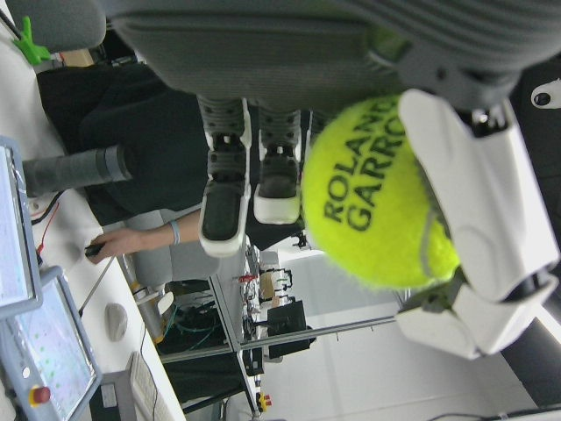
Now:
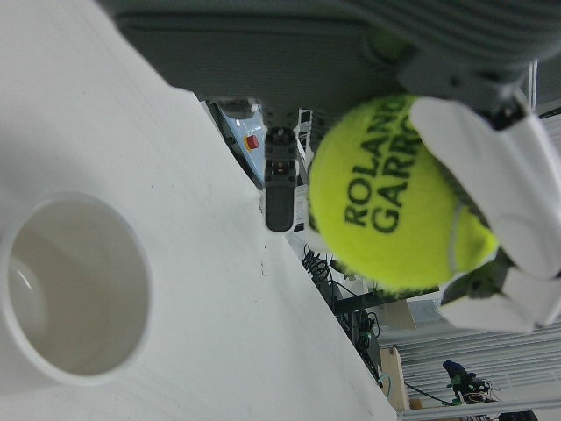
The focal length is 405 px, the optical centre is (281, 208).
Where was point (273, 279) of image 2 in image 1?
out of view
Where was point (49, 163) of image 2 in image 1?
out of view
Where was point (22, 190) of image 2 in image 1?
out of view
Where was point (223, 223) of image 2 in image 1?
out of view
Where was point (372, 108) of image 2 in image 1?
moved
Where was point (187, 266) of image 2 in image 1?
out of view
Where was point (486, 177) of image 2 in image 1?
moved
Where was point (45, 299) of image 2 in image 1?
out of view
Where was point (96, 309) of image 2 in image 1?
out of view
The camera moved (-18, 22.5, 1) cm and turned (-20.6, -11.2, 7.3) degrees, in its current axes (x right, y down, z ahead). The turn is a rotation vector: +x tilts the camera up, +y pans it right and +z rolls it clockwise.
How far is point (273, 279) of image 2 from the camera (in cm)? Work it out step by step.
In image 1: out of view, so can't triangulate
Depth ≈ 67.8 cm
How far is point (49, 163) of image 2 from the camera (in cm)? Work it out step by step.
In image 1: out of view, so can't triangulate
Depth ≈ 30.7 cm
